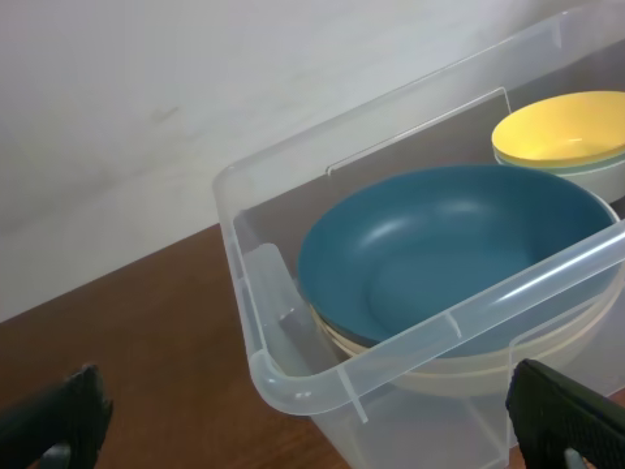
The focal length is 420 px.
Q: What depth would a depth sensor at the camera report for the point at 361,142? Roughly is fine.
A: 0.40 m
Q: Can you tell how far the point at 70,276 is from the camera? Roughly is fine.
A: 0.62 m
Q: Estimate the camera's range to the point at 600,31. Roughly is fine.
A: 0.39 m
Q: Is the point at 255,180 located more distant from the camera compared to the point at 113,120? Return a boolean.
A: false
Q: Report the depth value at the point at 554,52. Roughly is fine.
A: 0.41 m
Q: If I'm looking through this camera, how far away is the point at 219,369? Roughly is fine.
A: 0.37 m
